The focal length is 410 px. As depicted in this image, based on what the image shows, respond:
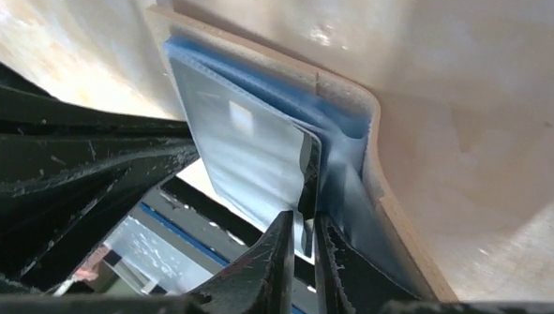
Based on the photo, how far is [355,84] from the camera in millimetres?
98

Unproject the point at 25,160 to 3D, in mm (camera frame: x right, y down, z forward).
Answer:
(-67, 1, 114)

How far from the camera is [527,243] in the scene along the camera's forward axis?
101 millimetres

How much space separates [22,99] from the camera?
0.420 ft

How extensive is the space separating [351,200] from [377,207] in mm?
14

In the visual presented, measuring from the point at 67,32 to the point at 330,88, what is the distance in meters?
0.144

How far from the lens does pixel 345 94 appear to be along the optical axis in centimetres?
10.0

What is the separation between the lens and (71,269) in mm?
157

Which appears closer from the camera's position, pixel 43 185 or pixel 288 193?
pixel 43 185

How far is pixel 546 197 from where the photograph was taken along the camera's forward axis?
0.087m

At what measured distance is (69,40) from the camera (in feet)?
0.640

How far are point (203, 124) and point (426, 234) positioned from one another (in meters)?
0.086

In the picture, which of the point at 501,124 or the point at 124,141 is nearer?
the point at 501,124

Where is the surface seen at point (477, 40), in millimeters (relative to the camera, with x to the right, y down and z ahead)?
(37, -22, 72)

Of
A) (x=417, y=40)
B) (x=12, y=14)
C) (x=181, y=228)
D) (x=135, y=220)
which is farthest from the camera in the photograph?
(x=135, y=220)

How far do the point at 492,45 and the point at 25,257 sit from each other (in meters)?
0.151

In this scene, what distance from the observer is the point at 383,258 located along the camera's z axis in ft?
0.324

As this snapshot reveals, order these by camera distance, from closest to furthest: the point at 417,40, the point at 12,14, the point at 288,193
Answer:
1. the point at 417,40
2. the point at 288,193
3. the point at 12,14

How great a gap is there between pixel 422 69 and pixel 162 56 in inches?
3.82

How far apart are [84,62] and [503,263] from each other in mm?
197

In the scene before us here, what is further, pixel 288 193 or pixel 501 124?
pixel 288 193

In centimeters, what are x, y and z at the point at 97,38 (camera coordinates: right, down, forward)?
(-7.3, -4.9, 17.5)

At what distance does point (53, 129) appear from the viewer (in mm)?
131
